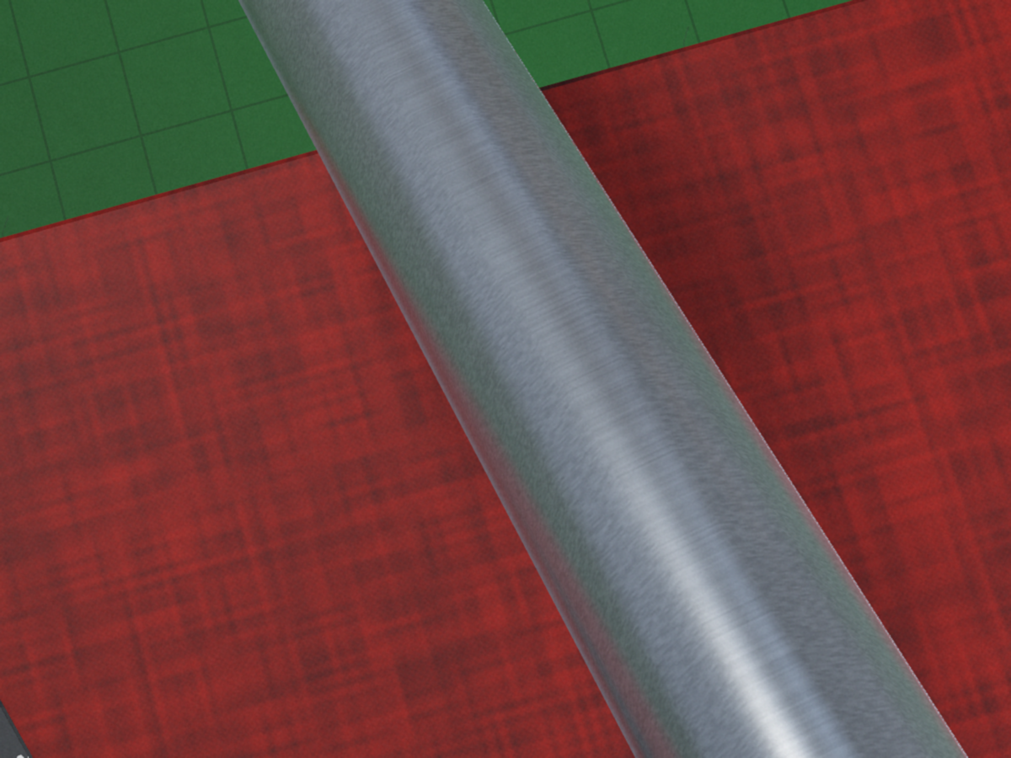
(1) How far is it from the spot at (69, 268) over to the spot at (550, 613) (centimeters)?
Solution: around 16.4 cm
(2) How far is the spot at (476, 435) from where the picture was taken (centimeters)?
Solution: around 53.2 cm
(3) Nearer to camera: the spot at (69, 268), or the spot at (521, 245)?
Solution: the spot at (521, 245)
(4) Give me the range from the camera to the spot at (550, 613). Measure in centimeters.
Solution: around 81.1 cm
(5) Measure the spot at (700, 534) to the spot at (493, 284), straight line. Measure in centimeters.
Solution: around 7.7 cm
